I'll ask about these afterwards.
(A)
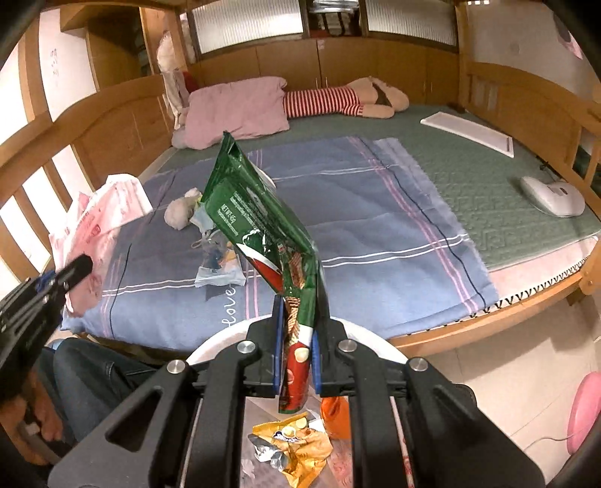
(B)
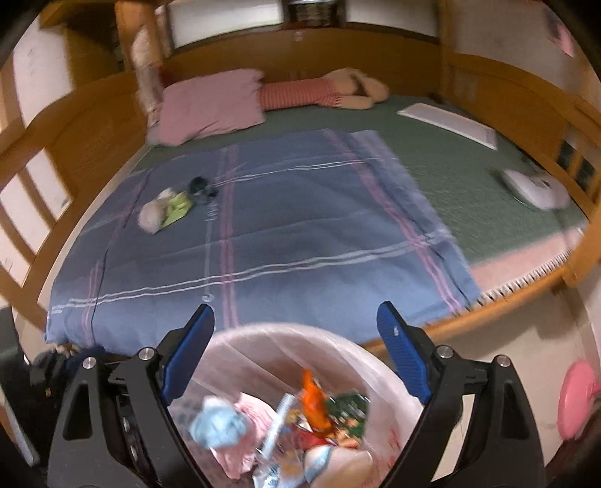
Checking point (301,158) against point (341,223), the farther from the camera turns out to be point (301,158).
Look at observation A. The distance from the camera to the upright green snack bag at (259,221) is 0.12m.
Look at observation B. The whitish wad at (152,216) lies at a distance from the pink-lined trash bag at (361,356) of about 0.48m.
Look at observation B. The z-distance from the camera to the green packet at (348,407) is 0.22m.
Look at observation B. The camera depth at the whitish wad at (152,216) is 0.44m.
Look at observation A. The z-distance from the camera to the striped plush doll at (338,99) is 1.00m.
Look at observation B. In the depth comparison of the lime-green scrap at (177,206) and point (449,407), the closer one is point (449,407).
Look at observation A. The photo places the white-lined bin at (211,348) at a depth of 0.23m.
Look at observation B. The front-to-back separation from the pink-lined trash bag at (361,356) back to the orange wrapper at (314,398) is 0.04m.
